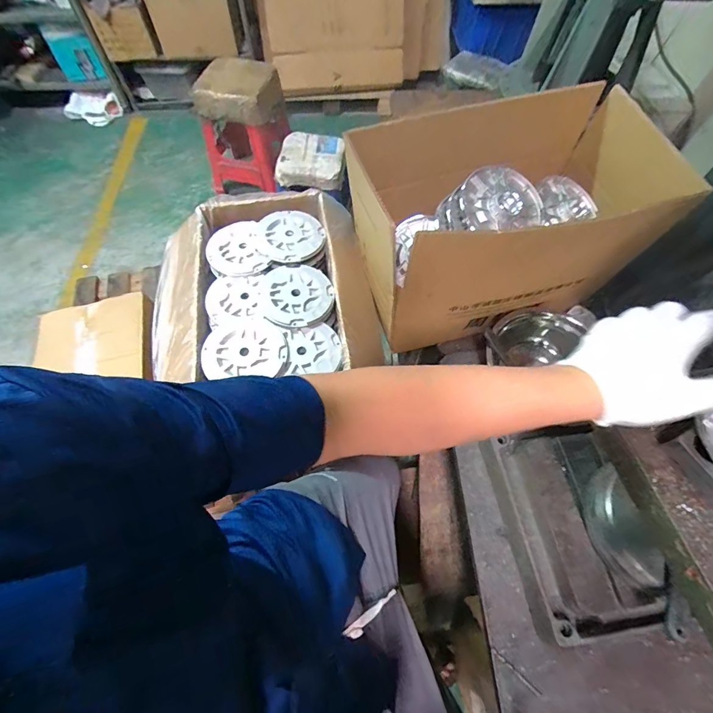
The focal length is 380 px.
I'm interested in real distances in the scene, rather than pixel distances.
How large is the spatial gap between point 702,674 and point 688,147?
54.78 inches

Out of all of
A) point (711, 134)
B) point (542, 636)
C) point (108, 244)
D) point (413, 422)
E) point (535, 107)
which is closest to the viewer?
point (413, 422)

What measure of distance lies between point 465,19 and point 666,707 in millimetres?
2641

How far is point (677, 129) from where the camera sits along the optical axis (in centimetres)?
119.3

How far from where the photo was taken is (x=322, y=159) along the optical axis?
158.3cm

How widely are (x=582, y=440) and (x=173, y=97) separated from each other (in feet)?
8.934

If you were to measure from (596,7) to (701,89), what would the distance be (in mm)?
825

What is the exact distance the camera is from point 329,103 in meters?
2.086

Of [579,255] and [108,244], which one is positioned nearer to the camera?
[579,255]

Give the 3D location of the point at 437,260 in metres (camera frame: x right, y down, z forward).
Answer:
(0.119, -0.141, 0.556)

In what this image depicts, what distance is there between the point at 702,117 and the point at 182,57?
90.07 inches

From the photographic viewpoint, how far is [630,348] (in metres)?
0.343

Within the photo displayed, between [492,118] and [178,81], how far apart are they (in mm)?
2184

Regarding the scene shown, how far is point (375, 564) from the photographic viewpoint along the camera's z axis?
59.1cm

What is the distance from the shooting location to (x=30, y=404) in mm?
200

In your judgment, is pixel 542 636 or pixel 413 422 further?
pixel 542 636

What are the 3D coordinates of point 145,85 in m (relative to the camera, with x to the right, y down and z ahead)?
(-1.199, -1.543, 2.159)

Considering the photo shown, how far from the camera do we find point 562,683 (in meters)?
0.520

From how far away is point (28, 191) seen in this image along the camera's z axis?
6.208ft

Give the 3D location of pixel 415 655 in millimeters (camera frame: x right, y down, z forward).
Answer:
(84, 422, 535)

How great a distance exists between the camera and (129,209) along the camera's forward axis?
1.843 m

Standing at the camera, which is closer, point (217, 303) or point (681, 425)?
point (681, 425)

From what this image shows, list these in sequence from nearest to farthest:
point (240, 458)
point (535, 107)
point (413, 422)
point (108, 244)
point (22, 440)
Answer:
point (22, 440) < point (240, 458) < point (413, 422) < point (535, 107) < point (108, 244)
